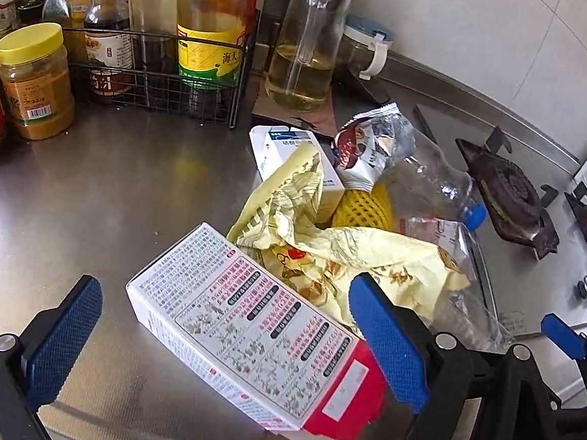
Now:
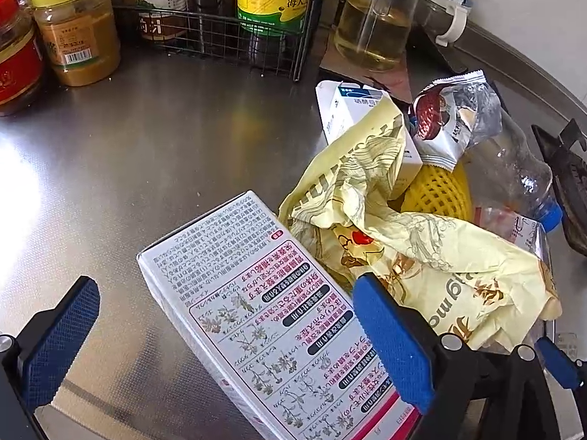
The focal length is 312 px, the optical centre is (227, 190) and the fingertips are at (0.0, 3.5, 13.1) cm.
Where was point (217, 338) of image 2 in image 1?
[199, 337]
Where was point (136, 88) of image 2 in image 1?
[88, 141]
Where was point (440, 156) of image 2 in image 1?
[359, 181]
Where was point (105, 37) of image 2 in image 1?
[62, 94]
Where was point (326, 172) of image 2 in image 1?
[261, 205]
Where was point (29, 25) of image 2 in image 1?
out of view
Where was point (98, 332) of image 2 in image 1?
[83, 358]
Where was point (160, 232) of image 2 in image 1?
[135, 267]
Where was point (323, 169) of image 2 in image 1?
[259, 203]
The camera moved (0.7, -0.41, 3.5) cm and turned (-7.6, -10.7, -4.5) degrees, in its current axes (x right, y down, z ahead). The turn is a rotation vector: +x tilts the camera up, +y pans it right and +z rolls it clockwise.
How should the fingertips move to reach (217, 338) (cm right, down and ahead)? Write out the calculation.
Same point in image 1: (199, 337)
Lens distortion: noticeable, but triangulation still works here
Without the rotation = (199, 337) rotated by (7.6, 10.7, 4.5) degrees = (248, 289)
Parallax in y = 289 - 338 = -49 px
Pixels from centre = 289 - 190 = 99 px
Depth = (focal length * move down - pixels from centre * move ahead) / parallax = (312 * (-0.41) - 99 * 3.5) / (-49) = (-127.92 - 346.5) / (-49) = -474.42 / (-49) = 9.7 cm
Right of the camera ~ -0.3 cm
Down from the camera ~ 5.0 cm
From the fingertips = (right, down, depth) - fingertips = (-0.3, 5.0, 9.7) - (0.0, 3.5, 13.1) = (-0.3, 1.5, -3.4) cm
Would the fingertips close on that exact spot? maybe
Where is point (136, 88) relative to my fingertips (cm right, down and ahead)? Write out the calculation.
Same point in image 1: (88, 141)
Lens distortion: too large to triangulate
Depth by eye ~ 26.4 cm
Right of the camera ~ -8.2 cm
Down from the camera ~ -9.2 cm
From the fingertips = (right, down, depth) - fingertips = (-8.2, -9.2, 26.4) - (0.0, 3.5, 13.1) = (-8.2, -12.7, 13.3) cm
Would the fingertips close on that exact spot? no
